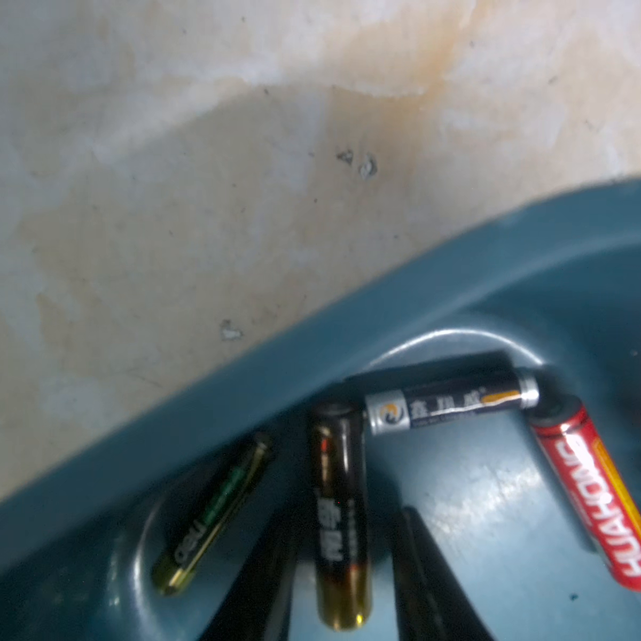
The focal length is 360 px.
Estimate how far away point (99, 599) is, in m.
0.09
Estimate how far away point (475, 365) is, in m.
0.09
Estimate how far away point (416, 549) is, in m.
0.08
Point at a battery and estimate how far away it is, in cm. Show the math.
Pixel: (343, 477)
Opposite edges: (316, 517), (366, 515)
Size in pixels = √((366 − 316)² + (517 − 515)²) = 50 px
Actual size ≈ 1.2 cm
Depth = focal length × actual size ÷ size in pixels = 360 × 1.2 ÷ 50 = 8.6 cm
